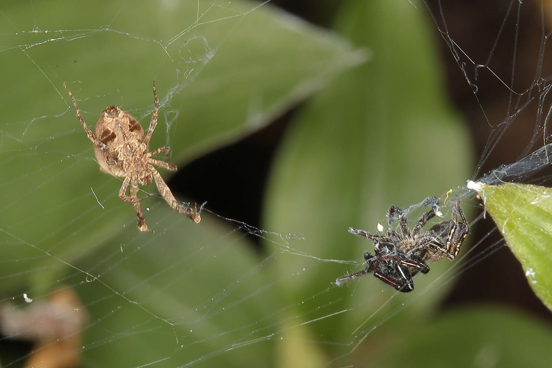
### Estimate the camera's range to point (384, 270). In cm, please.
It's 5.7 cm away.

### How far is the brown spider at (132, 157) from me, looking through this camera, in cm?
Depth: 5.8 cm.

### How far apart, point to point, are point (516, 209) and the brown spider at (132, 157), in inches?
roughly 1.3 in

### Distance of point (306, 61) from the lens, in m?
0.060 m or so.

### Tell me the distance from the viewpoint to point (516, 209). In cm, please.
4.5 cm.

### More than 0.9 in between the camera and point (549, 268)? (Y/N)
Y

